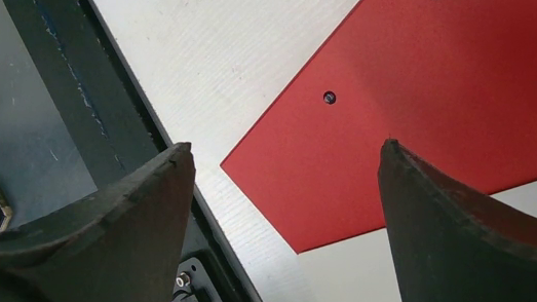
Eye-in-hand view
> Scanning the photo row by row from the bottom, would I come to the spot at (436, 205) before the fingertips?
yes
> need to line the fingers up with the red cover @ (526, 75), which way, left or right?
right
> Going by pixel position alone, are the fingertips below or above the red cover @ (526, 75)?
below
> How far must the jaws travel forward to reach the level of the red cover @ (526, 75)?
approximately 5.7 centimetres
